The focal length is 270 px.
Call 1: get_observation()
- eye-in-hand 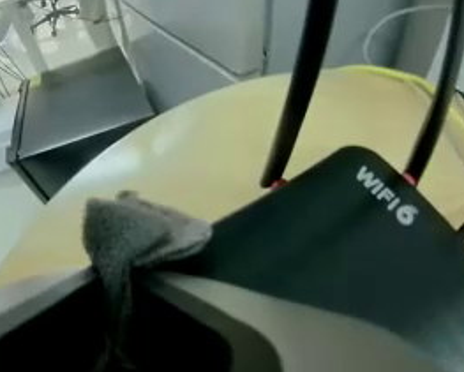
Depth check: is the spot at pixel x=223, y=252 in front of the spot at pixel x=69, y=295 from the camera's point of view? no
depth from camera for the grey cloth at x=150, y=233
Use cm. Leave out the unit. 10.5
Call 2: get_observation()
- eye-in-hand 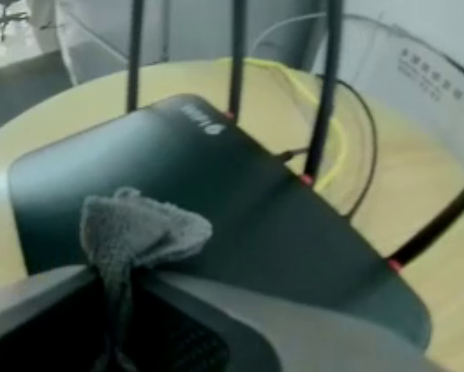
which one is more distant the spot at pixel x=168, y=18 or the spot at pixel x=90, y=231 spot at pixel x=168, y=18
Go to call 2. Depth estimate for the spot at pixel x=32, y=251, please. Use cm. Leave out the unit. 11.6
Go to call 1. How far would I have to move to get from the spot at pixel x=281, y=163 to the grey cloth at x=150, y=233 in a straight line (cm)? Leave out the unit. 9.4
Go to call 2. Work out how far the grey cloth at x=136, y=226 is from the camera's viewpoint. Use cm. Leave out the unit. 10.3
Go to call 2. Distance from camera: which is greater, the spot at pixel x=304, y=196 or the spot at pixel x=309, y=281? spot at pixel x=304, y=196
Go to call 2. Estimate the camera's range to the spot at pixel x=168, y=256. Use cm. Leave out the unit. 11.2
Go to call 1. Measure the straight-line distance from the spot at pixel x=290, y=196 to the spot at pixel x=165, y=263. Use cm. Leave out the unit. 7.6
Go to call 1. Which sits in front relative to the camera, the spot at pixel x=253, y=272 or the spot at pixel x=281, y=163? spot at pixel x=253, y=272
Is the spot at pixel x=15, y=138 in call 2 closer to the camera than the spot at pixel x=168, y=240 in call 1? no
